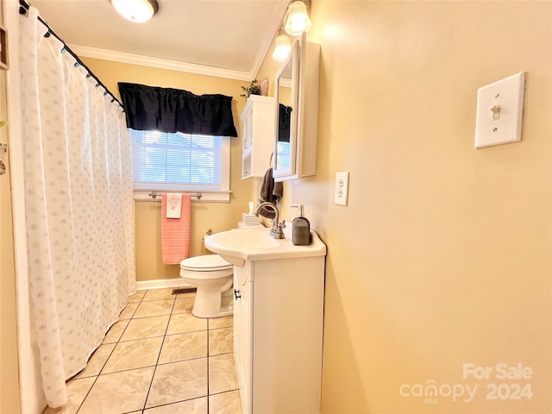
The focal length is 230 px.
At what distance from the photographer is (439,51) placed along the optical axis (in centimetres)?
55

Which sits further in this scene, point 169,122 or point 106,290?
point 169,122

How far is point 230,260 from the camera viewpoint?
1.09 metres

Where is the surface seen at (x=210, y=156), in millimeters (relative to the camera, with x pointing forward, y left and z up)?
(2598, 743, 568)

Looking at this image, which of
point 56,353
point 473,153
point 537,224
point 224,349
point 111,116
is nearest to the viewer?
point 537,224

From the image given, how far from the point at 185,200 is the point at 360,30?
2.12 meters

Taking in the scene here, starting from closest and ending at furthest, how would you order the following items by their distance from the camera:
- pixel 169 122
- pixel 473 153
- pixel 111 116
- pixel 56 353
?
pixel 473 153 < pixel 56 353 < pixel 111 116 < pixel 169 122

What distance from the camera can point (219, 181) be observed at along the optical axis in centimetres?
263

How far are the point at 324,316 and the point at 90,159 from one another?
171cm

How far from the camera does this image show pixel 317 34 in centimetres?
114

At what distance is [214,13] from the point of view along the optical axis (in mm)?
1731

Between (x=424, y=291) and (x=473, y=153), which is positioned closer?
(x=473, y=153)

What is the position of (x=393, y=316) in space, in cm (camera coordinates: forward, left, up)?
(69, -35, -33)

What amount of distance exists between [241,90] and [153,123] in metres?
1.02

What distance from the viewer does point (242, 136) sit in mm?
2605

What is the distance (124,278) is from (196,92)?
2003 millimetres

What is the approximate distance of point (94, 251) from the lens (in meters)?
1.56

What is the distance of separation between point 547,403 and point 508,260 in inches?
9.2

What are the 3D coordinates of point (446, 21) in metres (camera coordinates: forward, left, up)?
(0.53, -0.39, 0.42)

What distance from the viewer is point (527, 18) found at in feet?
1.29

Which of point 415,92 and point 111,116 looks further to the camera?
point 111,116

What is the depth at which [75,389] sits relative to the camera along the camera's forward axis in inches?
49.6

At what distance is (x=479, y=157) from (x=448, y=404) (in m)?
0.56
